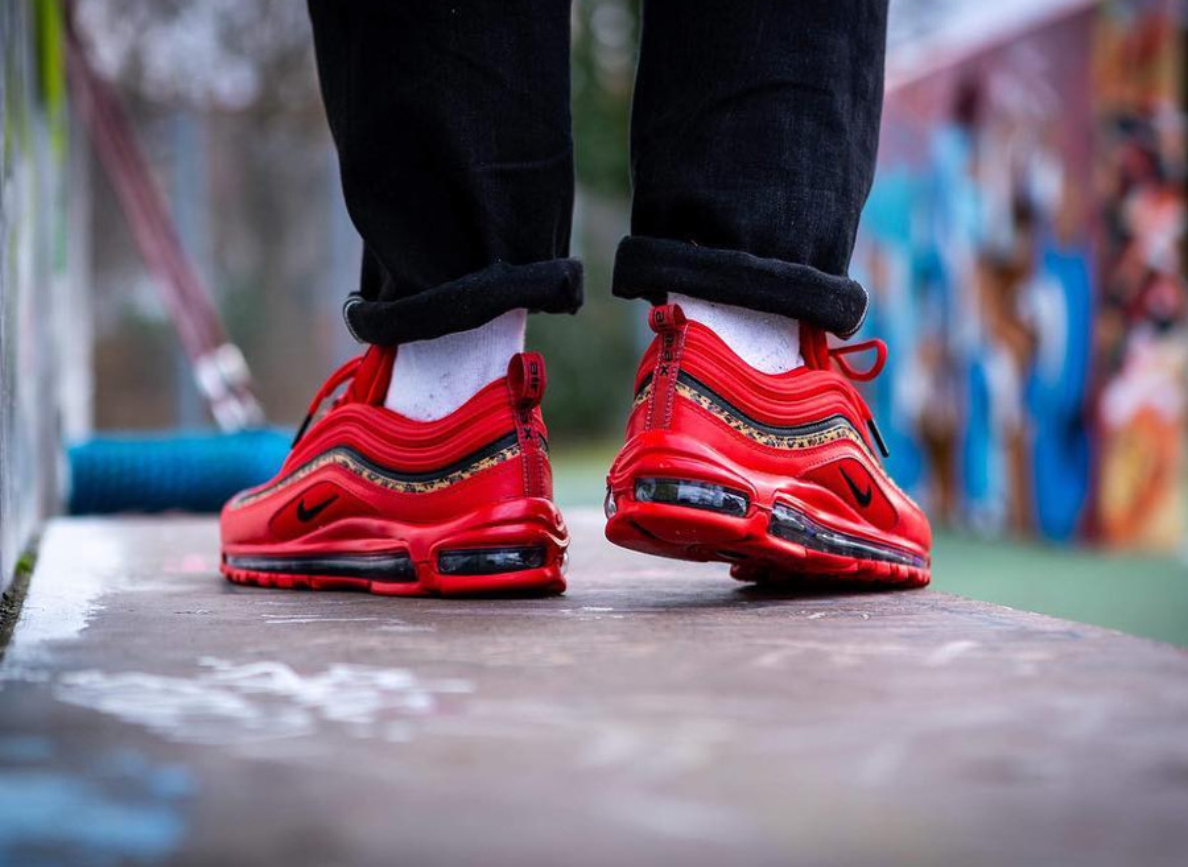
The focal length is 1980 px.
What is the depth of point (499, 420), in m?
1.116
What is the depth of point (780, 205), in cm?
107.4
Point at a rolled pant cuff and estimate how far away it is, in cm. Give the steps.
Pixel: (738, 281)
Edges: (617, 260), (865, 305)
Span in the image = √((865 − 617)² + (305 − 260)²) = 252 px
True span ≈ 13.7 cm
Distance = focal length × true span ÷ span in the image = 1980 × 13.7 ÷ 252 = 107.6 cm
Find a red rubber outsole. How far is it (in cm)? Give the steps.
Pixel: (416, 587)
Edges: (223, 574), (564, 585)
Span in the image = √((564 − 223)² + (585 − 574)²) = 341 px
True span ≈ 19.0 cm
Distance = focal length × true span ÷ span in the image = 1980 × 19.0 ÷ 341 = 110.3 cm
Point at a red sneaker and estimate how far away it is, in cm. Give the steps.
Pixel: (408, 495)
Edges: (221, 524), (551, 474)
Span in the image = √((551 − 221)² + (524 − 474)²) = 334 px
True span ≈ 19.1 cm
Distance = focal length × true span ÷ span in the image = 1980 × 19.1 ÷ 334 = 113.2 cm
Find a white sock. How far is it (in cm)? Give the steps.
Pixel: (453, 367)
Edges: (384, 405), (527, 323)
Span in the image = √((527 − 384)² + (405 − 323)²) = 165 px
True span ≈ 9.5 cm
Distance = focal length × true span ÷ span in the image = 1980 × 9.5 ÷ 165 = 114.0 cm
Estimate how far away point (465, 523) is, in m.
1.098
